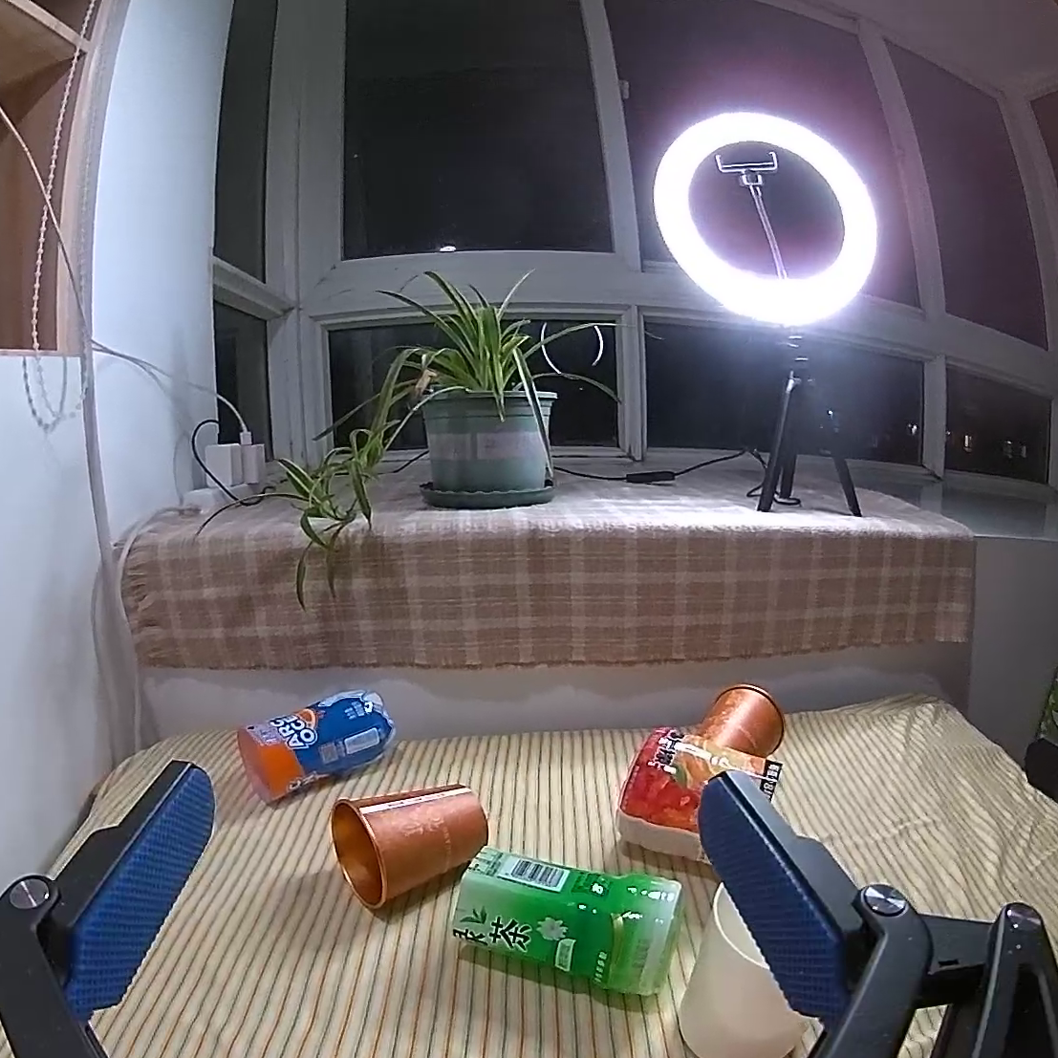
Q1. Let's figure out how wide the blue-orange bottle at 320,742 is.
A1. 5.9 cm

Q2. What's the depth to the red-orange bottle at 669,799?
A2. 32.7 cm

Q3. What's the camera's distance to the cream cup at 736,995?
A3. 18.4 cm

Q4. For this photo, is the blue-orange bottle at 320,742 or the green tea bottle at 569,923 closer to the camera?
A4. the green tea bottle

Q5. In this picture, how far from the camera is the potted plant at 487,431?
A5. 55.9 cm

